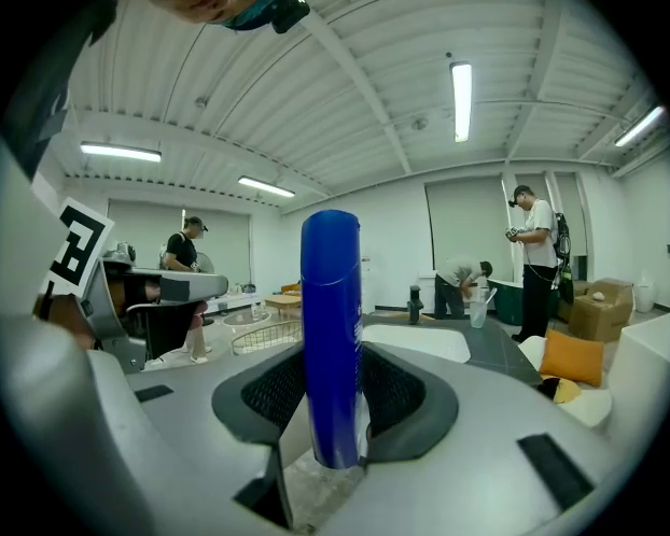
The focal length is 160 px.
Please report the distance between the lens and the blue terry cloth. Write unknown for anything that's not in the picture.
unknown
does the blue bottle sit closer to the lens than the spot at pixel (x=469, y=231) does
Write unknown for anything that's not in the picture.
Yes.
